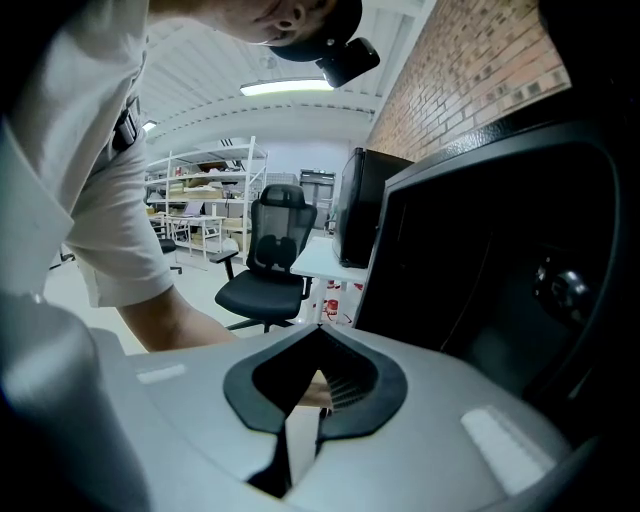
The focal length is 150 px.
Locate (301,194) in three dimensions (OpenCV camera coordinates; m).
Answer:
(-0.143, -0.411, 1.043)

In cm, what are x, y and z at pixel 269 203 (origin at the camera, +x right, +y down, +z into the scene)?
(-38.3, -35.4, 105.3)

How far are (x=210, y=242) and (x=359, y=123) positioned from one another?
3225 mm

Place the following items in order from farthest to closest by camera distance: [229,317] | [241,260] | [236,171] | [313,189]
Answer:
[313,189] > [241,260] > [236,171] > [229,317]

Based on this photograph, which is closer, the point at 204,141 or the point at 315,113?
the point at 315,113

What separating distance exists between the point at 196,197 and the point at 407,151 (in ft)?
9.460

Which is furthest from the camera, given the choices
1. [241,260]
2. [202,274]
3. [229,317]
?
[241,260]

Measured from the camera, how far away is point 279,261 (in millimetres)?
1124

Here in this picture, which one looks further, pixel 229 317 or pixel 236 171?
pixel 236 171

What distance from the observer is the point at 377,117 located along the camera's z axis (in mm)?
1657

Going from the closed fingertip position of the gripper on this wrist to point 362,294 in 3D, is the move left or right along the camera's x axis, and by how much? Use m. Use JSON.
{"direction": "right", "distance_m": 0.112}

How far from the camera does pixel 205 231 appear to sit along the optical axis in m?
1.796

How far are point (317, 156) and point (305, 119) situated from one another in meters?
1.648

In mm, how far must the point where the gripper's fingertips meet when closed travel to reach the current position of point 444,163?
202

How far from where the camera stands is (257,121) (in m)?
2.181

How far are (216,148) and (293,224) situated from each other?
7.100 feet

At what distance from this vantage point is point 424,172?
0.523 ft

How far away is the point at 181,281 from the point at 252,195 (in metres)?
1.781

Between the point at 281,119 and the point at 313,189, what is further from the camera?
the point at 313,189

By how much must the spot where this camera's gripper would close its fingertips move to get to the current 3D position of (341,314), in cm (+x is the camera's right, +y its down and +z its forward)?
(9.5, 22.2, 51.7)

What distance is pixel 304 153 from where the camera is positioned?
3.742 metres

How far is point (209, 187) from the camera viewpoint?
1.952m

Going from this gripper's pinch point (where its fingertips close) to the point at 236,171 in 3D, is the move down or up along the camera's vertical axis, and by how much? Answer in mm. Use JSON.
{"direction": "up", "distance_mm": 1302}

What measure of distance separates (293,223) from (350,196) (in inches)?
23.86

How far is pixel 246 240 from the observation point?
218.8cm

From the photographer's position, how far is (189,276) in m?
1.644

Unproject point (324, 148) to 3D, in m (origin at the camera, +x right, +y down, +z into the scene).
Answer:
(0.087, -2.825, 3.670)
